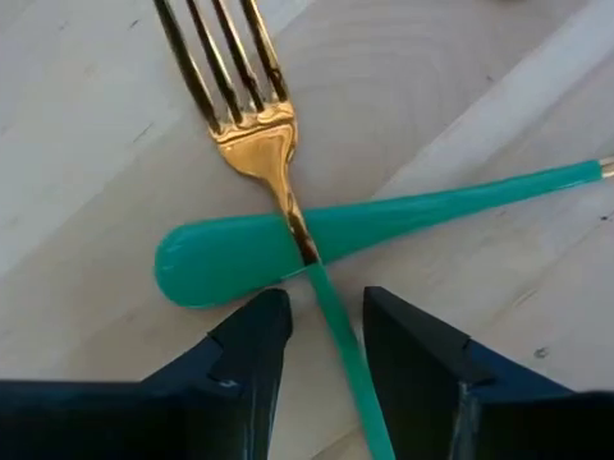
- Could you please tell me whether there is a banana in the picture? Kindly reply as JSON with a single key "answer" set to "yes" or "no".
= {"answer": "no"}
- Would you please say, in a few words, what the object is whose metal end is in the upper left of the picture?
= A gold fork
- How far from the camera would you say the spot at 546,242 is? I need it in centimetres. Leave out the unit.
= 10.8
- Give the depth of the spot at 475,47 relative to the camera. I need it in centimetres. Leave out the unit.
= 10.5
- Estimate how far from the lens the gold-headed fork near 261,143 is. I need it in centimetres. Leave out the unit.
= 10.0
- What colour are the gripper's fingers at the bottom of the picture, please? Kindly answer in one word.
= Black
